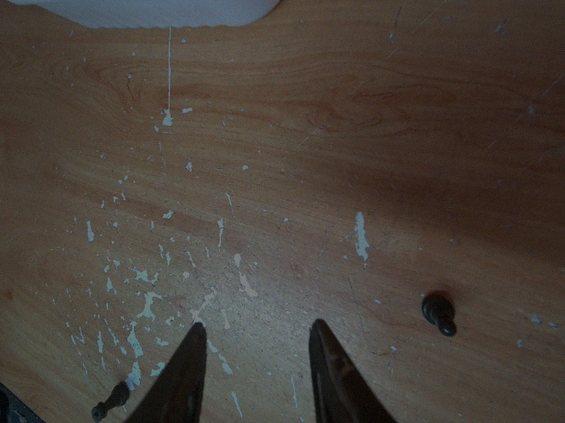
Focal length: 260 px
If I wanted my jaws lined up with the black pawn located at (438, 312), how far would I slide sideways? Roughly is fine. right 97 mm
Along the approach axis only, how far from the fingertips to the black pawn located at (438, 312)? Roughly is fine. 35 mm
